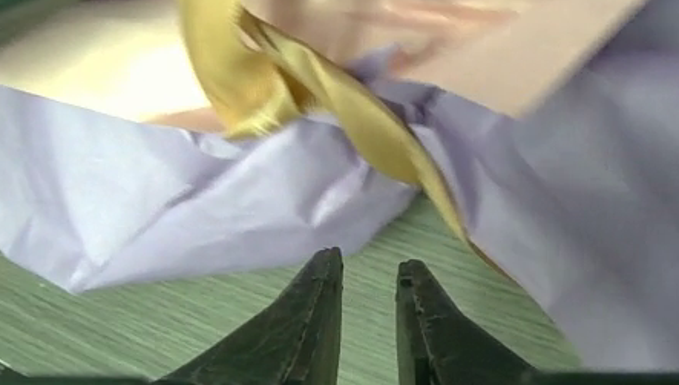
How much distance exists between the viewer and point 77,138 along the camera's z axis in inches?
9.54

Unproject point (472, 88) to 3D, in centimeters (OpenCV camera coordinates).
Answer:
(2.2, -1.7, 11.0)

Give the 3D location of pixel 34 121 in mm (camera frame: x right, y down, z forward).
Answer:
(-111, -26, 249)

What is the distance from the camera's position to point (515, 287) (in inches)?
8.58

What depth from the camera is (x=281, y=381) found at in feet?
0.261

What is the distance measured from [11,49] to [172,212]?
2.63 inches

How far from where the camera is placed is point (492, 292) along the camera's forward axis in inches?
8.73

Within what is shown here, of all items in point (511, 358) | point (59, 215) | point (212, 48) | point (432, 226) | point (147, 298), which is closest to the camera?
point (511, 358)

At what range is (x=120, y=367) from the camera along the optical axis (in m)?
0.303

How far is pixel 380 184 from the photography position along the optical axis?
194mm

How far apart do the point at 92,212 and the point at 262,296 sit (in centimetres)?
7.2

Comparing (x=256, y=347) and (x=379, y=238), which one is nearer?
(x=256, y=347)

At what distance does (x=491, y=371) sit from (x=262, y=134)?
11.9cm

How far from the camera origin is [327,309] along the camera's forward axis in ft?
0.405

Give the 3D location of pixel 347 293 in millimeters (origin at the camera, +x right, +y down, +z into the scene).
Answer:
(3, 38, 249)

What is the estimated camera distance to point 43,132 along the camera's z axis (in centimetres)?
24.8

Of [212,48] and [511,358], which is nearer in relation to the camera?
[511,358]

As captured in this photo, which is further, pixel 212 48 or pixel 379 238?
pixel 379 238

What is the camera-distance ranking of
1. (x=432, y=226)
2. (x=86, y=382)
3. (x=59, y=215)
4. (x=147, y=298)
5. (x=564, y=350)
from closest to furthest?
(x=86, y=382)
(x=564, y=350)
(x=432, y=226)
(x=59, y=215)
(x=147, y=298)

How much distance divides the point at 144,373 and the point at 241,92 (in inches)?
6.76

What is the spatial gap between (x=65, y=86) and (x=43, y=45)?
0.043 feet

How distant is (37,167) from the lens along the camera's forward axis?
255 millimetres

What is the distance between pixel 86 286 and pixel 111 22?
0.102m
